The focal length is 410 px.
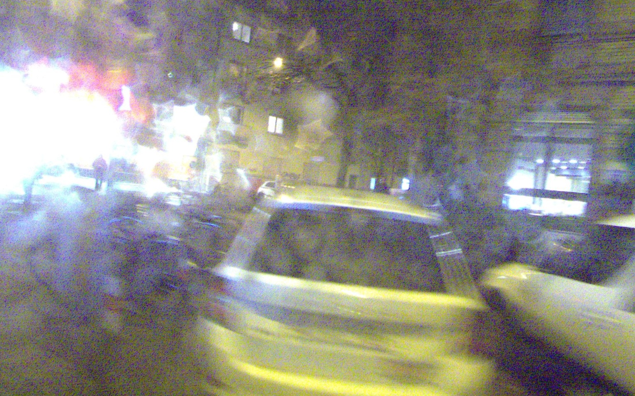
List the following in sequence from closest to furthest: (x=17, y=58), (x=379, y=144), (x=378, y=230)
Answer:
(x=378, y=230), (x=17, y=58), (x=379, y=144)

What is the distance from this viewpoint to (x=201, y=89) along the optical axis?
29.5m

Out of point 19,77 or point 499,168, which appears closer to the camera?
point 499,168

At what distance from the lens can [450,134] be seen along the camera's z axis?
750 centimetres

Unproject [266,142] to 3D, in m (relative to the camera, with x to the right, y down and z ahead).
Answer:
(-4.21, -4.42, 33.91)

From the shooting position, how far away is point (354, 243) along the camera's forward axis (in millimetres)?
2763

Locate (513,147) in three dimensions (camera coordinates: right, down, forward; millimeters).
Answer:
(4968, -1226, 10551)

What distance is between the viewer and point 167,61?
9.83 feet

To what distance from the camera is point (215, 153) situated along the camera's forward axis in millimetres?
31444

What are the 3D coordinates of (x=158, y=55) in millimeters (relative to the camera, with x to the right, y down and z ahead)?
(-1164, -1004, 2979)

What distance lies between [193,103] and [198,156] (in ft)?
12.3

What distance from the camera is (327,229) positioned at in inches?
95.8

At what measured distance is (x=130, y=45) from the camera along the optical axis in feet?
8.87

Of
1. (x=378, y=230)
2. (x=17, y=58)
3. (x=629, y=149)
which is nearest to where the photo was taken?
(x=378, y=230)

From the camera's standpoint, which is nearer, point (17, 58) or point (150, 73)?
point (150, 73)

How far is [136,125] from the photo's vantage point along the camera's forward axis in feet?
92.1

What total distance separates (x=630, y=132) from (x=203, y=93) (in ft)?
85.4

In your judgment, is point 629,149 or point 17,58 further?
point 17,58

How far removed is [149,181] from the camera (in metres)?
23.0

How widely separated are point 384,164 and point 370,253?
31937 mm

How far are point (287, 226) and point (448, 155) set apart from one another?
5.76 m

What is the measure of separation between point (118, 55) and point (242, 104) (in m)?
30.7

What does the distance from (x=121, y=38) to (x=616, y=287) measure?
3.53 metres
